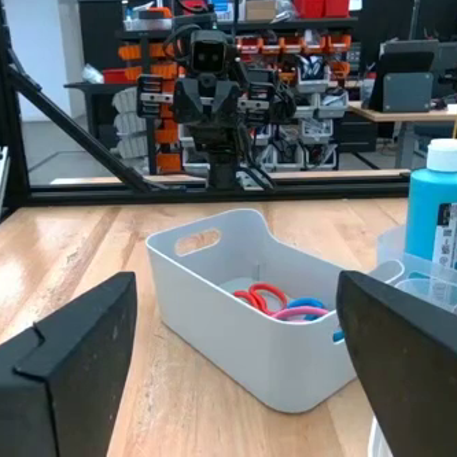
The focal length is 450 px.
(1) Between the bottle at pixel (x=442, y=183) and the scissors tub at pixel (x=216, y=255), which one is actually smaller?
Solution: bottle
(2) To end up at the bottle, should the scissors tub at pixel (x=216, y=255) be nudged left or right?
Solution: right
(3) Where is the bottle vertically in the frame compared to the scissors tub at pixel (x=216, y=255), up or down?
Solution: up
